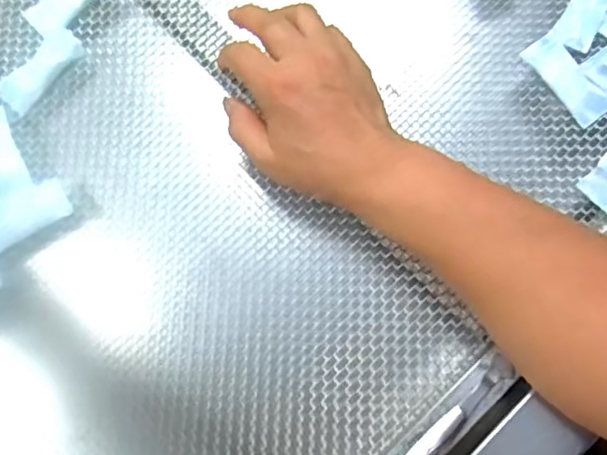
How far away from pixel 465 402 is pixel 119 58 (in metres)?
0.331

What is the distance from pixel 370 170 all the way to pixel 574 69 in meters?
0.177

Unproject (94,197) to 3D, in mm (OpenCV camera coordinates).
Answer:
(-148, -22, 436)

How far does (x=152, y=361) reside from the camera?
1.346 feet

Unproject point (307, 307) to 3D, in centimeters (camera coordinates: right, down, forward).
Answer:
(0.3, 5.2, 40.2)

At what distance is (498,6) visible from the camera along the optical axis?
0.432 meters

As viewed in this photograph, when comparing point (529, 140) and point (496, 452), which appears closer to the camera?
point (496, 452)

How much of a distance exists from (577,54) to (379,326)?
23.5 cm

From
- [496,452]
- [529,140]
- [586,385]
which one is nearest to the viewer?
[586,385]

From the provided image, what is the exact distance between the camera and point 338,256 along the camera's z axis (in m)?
0.406

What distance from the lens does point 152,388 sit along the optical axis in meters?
0.407

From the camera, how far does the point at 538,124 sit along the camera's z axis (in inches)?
16.39

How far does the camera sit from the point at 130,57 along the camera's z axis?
44.0 centimetres

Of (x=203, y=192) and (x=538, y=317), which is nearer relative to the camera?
(x=538, y=317)

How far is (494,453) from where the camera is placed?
374mm

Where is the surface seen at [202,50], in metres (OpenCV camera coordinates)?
(-0.073, -0.128, 0.437)

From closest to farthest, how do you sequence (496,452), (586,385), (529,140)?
1. (586,385)
2. (496,452)
3. (529,140)

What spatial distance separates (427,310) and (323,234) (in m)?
0.085

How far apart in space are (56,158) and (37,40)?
8.9 cm

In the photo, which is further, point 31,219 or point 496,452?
point 31,219

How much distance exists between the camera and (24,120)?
0.436 meters

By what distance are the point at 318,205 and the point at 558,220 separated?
0.152 metres

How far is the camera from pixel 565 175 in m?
0.408
